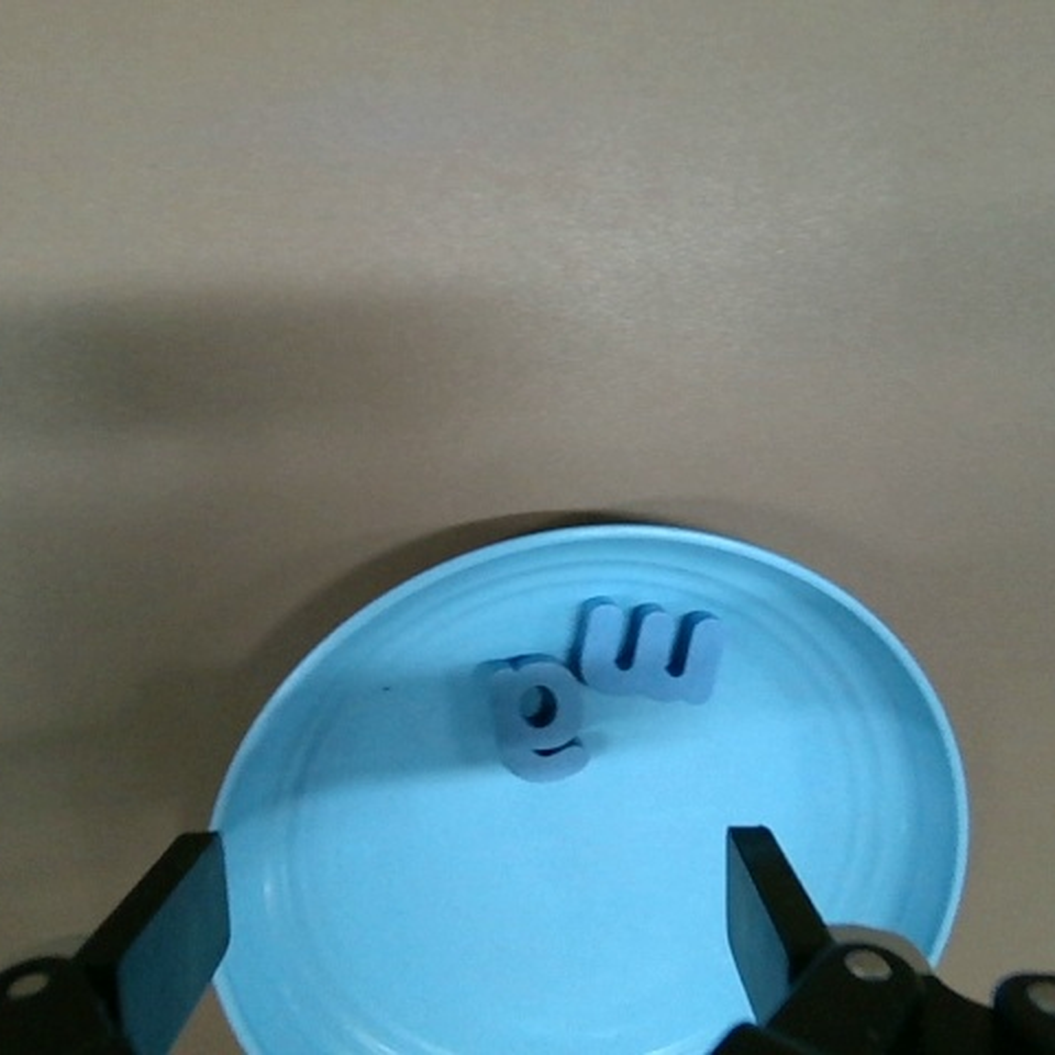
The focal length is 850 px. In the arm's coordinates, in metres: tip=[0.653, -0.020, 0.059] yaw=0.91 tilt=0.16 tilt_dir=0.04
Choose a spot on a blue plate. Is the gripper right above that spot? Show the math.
Blue plate: pixel (379, 926)
Spot straight below the gripper: (467, 709)
Offset right in the picture ≈ -0.025 m
Offset up in the picture ≈ -0.060 m
Picture right, in the arm's axes = (cos(yaw), sin(yaw)) = (cos(0.91), sin(0.91)) = (0.614, 0.790)
Picture up, in the arm's axes = (-sin(yaw), cos(yaw)) = (-0.790, 0.614)
Move = offset right × picture right + offset up × picture up = -0.025 × (0.614, 0.790) + (-0.060) × (-0.790, 0.614) = (0.032, -0.057) m
Target = tip + move = (0.653, -0.020) + (0.032, -0.057) = (0.685, -0.077) m
Distance to move = √(0.032² + (-0.057)²) = 0.065 m
Lined up (within 0.02 m)? 0.065 ≥ 0.02, so no
